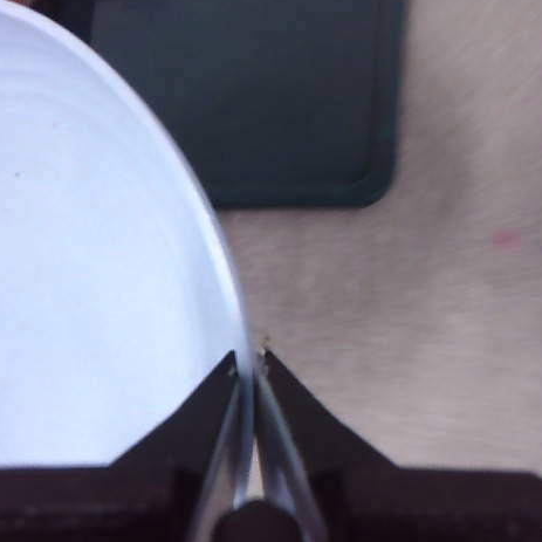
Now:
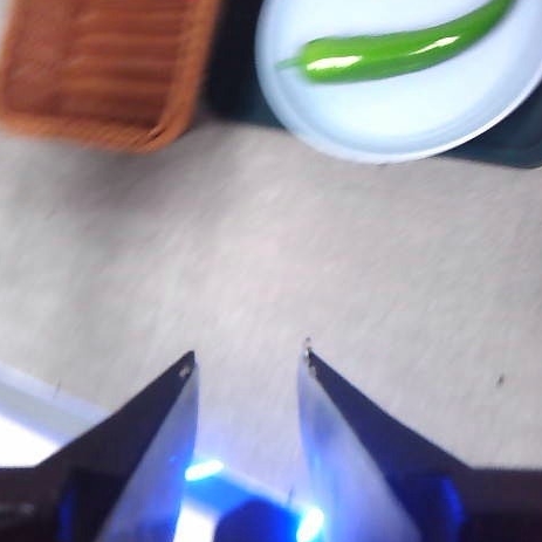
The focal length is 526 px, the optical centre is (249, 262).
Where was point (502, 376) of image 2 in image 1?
hidden
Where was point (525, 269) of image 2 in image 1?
[381, 327]
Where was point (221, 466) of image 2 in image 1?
out of view
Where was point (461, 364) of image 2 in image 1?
hidden
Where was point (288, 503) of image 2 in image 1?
out of view
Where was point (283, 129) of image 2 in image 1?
hidden
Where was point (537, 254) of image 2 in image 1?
[392, 306]
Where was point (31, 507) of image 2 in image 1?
on the gripper
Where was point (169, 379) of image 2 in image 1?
on the gripper
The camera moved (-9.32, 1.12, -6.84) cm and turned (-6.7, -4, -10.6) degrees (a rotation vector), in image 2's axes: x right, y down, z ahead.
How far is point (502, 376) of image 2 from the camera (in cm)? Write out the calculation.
Match in image 1: hidden, so can't triangulate
Depth ≈ 33.6 cm
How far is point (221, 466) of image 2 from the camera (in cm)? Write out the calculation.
Match in image 1: out of view, so can't triangulate
Depth ≈ 39.4 cm
